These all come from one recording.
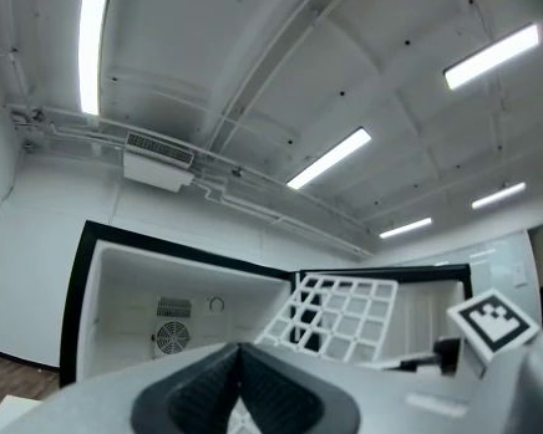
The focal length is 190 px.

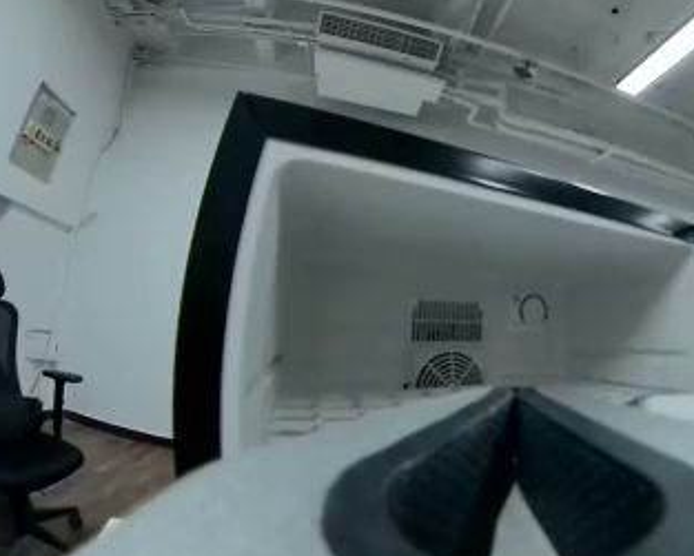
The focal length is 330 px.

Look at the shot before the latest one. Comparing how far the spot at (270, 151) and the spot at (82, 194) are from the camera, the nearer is the spot at (82, 194).
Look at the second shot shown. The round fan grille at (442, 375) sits 0.35 m from the camera.
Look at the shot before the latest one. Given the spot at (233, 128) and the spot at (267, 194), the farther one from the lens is the spot at (267, 194).
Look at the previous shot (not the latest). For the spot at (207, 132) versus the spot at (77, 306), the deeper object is the spot at (207, 132).
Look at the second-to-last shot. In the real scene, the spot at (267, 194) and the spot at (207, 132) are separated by 1.51 m, point to point.
